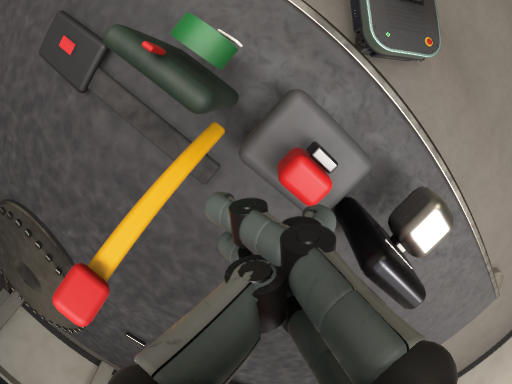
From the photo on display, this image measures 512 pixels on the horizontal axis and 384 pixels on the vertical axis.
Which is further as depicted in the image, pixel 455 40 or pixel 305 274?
pixel 455 40

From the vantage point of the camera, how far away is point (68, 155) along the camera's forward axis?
52.7 centimetres

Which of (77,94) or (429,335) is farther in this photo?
(429,335)

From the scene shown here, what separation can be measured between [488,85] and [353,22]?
112.2 cm

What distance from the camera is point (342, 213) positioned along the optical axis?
0.489 meters

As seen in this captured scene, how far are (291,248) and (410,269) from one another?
0.442 meters

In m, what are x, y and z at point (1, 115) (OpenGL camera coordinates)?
(-0.886, 0.266, -0.481)

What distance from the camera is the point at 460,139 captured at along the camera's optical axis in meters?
1.198

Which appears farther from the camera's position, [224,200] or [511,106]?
[511,106]

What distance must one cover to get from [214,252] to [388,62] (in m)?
1.306

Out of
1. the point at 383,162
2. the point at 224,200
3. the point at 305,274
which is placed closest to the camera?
the point at 305,274

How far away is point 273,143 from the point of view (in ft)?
1.260

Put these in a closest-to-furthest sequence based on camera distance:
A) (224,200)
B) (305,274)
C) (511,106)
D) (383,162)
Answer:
(305,274) → (224,200) → (383,162) → (511,106)

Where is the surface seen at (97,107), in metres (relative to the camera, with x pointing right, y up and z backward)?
(-0.382, 0.204, -0.476)

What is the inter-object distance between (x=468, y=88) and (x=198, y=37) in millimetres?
1737

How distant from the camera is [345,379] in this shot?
1.87 inches

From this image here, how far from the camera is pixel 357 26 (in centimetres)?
94.4

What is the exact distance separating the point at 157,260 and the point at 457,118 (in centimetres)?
180.0

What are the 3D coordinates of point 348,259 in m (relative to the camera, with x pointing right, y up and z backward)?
(0.245, -0.179, -0.597)

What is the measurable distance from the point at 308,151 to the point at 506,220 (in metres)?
2.508

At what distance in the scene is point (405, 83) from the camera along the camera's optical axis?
111.6 centimetres

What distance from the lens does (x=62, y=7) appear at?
0.365 m

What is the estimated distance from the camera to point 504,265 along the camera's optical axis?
159.8 centimetres
